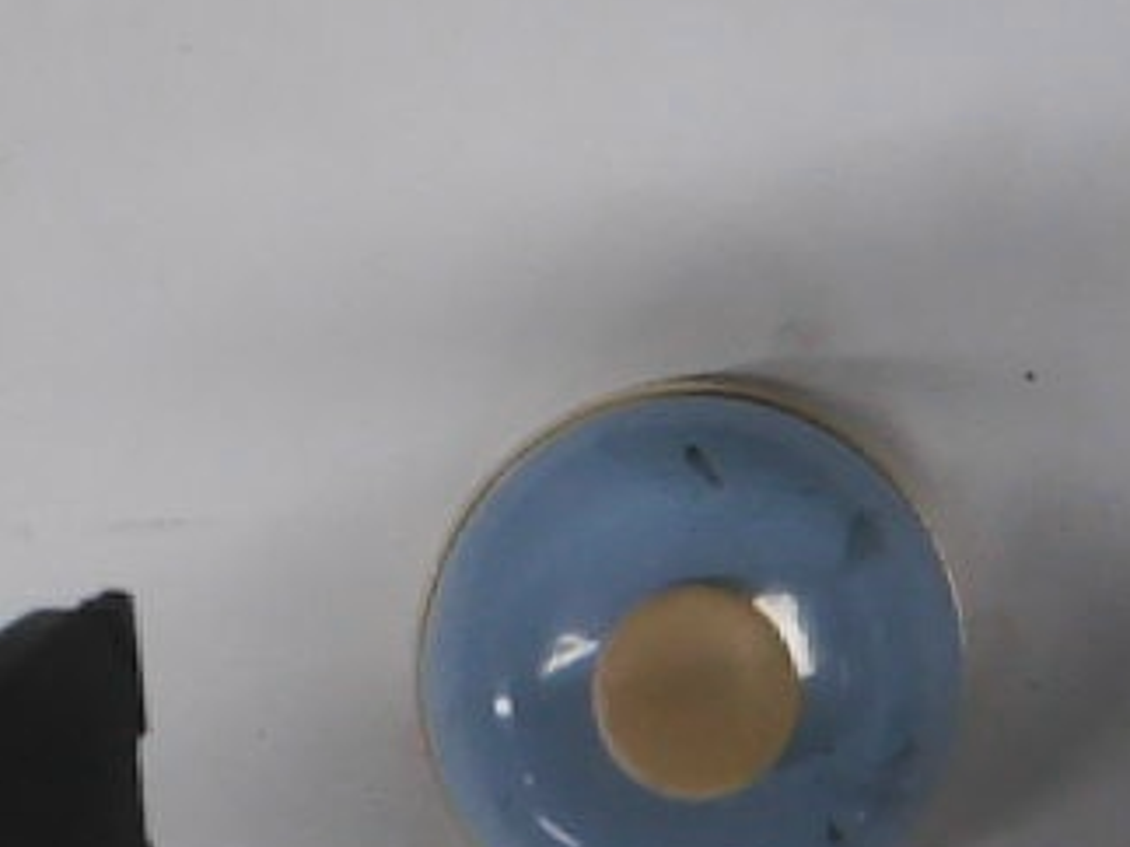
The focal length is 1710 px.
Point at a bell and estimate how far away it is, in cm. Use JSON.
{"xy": [694, 666], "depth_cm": 17.5}
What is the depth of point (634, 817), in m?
0.18
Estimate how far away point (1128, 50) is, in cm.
22.5
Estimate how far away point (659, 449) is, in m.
0.19
